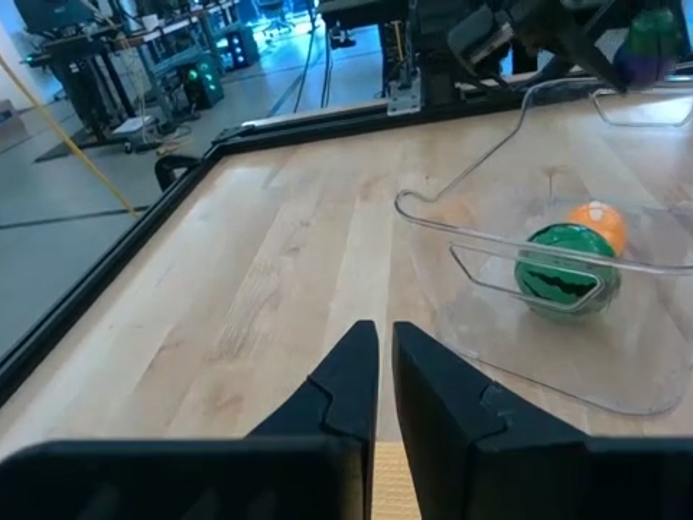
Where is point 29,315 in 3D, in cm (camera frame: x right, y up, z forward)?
(-140.4, -24.6, 204.4)

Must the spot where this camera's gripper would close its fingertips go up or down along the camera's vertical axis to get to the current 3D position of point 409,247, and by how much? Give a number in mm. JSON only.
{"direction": "up", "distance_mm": 31}

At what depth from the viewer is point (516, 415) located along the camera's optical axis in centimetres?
6.3

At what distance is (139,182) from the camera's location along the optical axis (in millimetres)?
3146

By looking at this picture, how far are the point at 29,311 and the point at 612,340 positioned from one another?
7.840 ft

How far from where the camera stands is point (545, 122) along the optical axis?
0.616 meters

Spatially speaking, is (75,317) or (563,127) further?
(563,127)

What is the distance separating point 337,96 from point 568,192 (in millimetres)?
2774

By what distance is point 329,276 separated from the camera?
16.61 inches

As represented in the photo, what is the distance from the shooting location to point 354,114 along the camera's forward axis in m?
0.770

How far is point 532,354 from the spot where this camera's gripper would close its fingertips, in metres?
0.226

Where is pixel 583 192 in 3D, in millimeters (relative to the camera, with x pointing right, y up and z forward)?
(229, 65, 450)

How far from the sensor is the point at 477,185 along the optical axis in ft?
1.670

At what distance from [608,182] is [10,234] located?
339.2cm

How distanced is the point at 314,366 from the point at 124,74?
13.580ft

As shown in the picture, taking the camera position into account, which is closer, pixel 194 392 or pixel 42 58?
pixel 194 392

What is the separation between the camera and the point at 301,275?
1.423ft

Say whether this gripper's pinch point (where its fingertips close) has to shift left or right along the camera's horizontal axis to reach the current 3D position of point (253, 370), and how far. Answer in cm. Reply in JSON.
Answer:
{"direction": "left", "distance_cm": 7.8}

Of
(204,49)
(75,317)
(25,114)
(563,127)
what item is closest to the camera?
(75,317)

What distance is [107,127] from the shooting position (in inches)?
149.29

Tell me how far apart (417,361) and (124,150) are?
14.043ft

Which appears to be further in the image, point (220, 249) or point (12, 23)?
point (12, 23)

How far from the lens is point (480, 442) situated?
57mm

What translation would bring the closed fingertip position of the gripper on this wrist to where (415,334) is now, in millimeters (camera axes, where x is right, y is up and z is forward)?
(5, 5, -12)

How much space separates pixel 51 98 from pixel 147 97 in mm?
1278

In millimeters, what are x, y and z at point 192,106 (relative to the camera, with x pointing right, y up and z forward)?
(-1358, 1357, 4118)

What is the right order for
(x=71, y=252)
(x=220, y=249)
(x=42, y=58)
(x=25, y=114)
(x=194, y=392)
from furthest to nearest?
(x=25, y=114) > (x=42, y=58) > (x=71, y=252) > (x=220, y=249) > (x=194, y=392)
